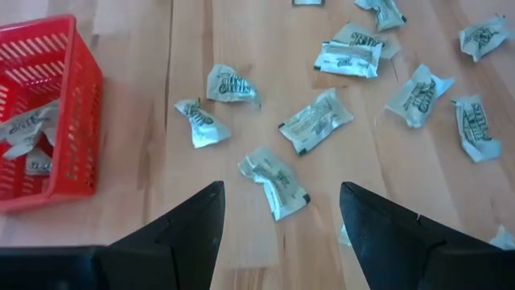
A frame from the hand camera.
Measured against the claw, the red basket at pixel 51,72 lies left.
With the gripper as reference, the pale green packet at pixel 484,147 sits to the right.
